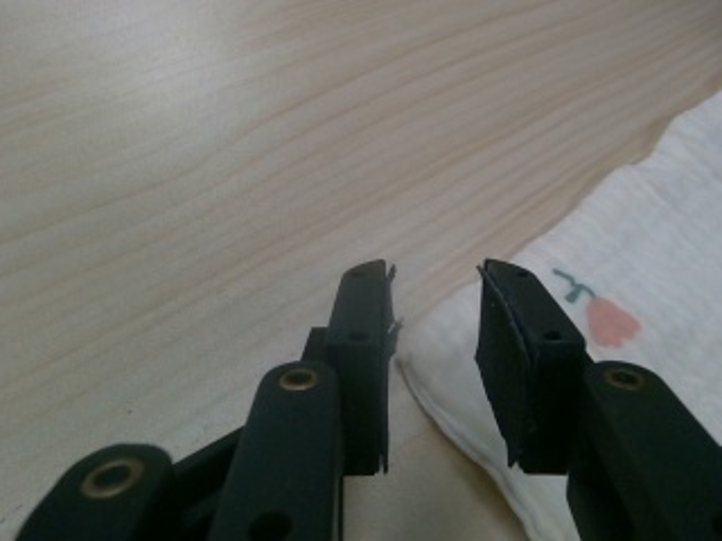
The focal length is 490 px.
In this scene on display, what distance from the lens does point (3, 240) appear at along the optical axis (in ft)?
0.43

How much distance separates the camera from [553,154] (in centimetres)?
17.7

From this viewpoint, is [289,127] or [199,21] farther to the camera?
[199,21]

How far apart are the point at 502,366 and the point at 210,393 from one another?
7.1cm

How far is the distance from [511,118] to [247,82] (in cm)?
9.8

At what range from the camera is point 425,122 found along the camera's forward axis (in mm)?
176

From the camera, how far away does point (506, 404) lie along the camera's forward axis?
8.1cm

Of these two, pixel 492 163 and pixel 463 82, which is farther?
pixel 463 82

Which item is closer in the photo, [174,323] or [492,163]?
[174,323]

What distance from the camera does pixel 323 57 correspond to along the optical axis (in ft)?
0.61

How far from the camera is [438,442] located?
0.12 m

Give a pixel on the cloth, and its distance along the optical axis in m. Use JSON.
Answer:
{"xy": [700, 294], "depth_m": 0.151}

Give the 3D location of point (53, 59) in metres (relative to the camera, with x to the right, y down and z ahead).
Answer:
(-0.101, -0.070, 0.166)

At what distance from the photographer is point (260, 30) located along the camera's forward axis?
0.19 metres

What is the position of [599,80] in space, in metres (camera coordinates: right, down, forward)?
(0.103, -0.082, 0.204)

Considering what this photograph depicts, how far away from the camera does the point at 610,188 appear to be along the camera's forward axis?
0.17 metres

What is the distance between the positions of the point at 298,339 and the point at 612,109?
0.16 meters

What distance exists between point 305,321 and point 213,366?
0.03m
